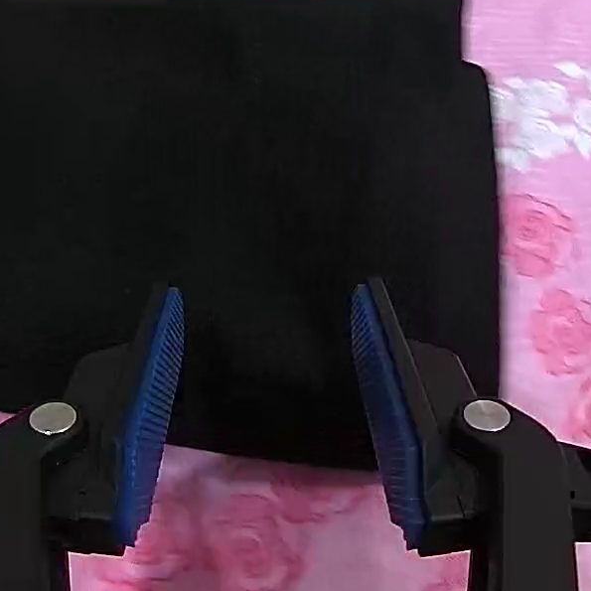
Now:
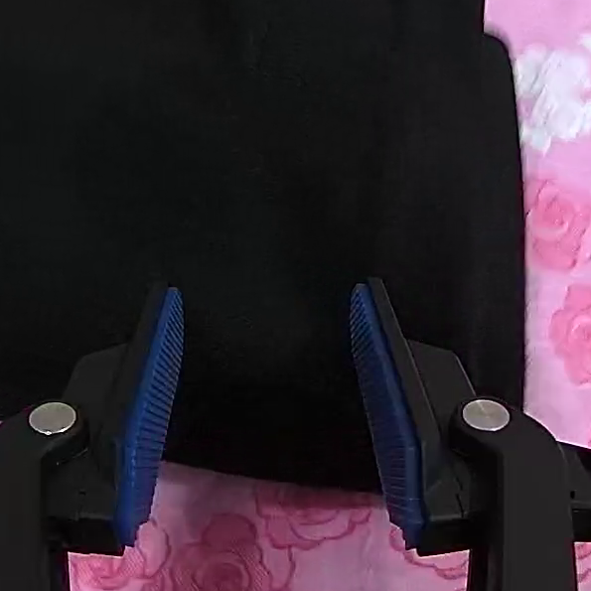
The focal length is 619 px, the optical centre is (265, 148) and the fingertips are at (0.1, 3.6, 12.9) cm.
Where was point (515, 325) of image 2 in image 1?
[492, 324]
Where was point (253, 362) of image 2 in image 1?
[265, 359]
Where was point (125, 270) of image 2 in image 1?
[137, 280]
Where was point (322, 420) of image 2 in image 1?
[327, 408]
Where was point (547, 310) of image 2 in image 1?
[524, 311]
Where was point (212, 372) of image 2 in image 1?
[216, 369]
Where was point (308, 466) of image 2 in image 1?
[316, 449]
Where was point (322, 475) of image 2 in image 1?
[327, 456]
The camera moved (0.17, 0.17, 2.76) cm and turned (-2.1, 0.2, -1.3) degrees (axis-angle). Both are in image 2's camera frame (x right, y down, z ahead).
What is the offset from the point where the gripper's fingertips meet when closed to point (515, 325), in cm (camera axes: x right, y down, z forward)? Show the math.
Same point in image 1: (492, 324)
Lens distortion: significant, but it mostly cancels in the depth
With the camera's turn undone = (492, 324) rotated by (2.1, -0.2, 1.3) degrees = (484, 305)
Parallax in x = 484 − 515 = -31 px
Pixels from centre = 484 − 265 = 219 px
Depth = (focal length × move right − pixels from centre × move ahead) ÷ parallax = (619 × 0.17 − 219 × 2.76) ÷ (-31) = (105.23 − 604.44) ÷ (-31) = -499.21 ÷ (-31) = 16.1 cm
Right of the camera ≈ 7.1 cm
Down from the camera ≈ 5.0 cm
Offset = (right, down, depth) − fingertips = (7.1, 5.0, 16.1) − (0.1, 3.6, 12.9) = (7.0, 1.4, 3.2) cm
Between the fingers? no
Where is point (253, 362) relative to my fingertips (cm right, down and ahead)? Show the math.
Same point in image 1: (265, 359)
Lens distortion: small
With the camera's turn undone = (265, 359) rotated by (2.1, -0.2, 1.3) degrees = (258, 334)
Parallax in y = 334 − 362 = -28 px
Pixels from centre = 334 − 148 = 186 px
Depth = (focal length × move down − pixels from centre × move ahead) ÷ parallax = (619 × 0.17 − 186 × 2.76) ÷ (-28) = (105.23 − 513.36) ÷ (-28) = -408.13 ÷ (-28) = 14.6 cm
Right of the camera ≈ -0.3 cm
Down from the camera ≈ 5.3 cm
Offset = (right, down, depth) − fingertips = (-0.3, 5.3, 14.6) − (0.1, 3.6, 12.9) = (-0.4, 1.7, 1.7) cm
Between the fingers? no
